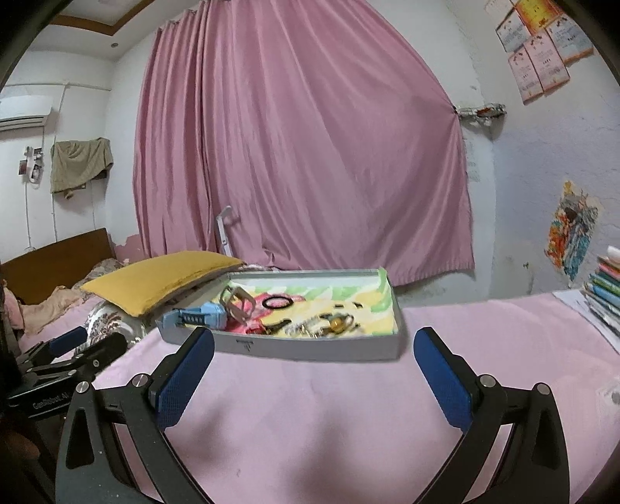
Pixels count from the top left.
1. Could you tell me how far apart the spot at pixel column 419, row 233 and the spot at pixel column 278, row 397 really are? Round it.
About 126cm apart.
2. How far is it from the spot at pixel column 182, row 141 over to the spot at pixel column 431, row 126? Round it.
That's roughly 158cm.
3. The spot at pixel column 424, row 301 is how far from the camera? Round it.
It's roughly 139cm from the lens.
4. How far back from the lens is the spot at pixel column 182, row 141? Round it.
Estimated at 131cm.
